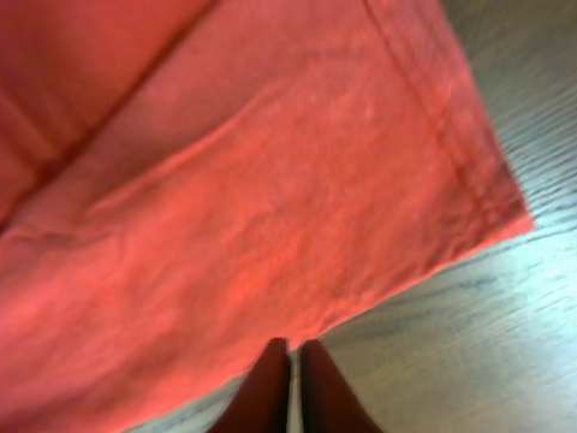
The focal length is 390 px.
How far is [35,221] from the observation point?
0.589 feet

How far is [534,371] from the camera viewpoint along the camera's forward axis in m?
0.21

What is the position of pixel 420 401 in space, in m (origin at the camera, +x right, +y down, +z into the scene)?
(0.073, 0.102, 0.214)

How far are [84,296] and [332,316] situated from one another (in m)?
0.12

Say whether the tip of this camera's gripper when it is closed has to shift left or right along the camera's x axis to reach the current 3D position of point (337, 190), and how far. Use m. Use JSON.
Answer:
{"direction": "right", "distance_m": 0.021}

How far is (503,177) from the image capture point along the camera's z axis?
6.67 inches

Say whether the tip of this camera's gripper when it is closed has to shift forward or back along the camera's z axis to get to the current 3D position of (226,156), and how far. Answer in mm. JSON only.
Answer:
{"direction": "forward", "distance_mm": 73}

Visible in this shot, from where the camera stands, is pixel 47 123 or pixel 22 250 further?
pixel 22 250

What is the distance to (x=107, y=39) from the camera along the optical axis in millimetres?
152

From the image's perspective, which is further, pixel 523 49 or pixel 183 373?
pixel 183 373

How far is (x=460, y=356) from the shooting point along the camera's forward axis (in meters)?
0.20

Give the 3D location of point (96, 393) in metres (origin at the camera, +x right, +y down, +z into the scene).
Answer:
(-0.106, 0.098, 0.215)

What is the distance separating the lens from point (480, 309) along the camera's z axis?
0.19 meters

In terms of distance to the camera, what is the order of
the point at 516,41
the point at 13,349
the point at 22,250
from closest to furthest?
the point at 516,41 → the point at 22,250 → the point at 13,349

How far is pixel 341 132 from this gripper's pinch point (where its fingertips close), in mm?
100

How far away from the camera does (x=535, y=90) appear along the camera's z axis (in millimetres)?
157

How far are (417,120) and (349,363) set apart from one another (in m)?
0.13

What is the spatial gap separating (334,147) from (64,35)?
4.57 inches

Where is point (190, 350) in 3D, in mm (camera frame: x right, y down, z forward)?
(-51, 70, 204)

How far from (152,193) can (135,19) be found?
0.228 feet

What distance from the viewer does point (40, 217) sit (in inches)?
7.04

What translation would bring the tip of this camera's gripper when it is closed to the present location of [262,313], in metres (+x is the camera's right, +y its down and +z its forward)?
(-0.014, 0.014, 0.100)

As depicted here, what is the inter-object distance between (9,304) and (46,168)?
0.08m

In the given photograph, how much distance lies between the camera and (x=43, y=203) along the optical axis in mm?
177

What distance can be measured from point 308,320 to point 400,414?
83mm

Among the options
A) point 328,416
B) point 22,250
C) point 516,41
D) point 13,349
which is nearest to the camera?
point 328,416

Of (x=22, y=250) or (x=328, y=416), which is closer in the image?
(x=328, y=416)
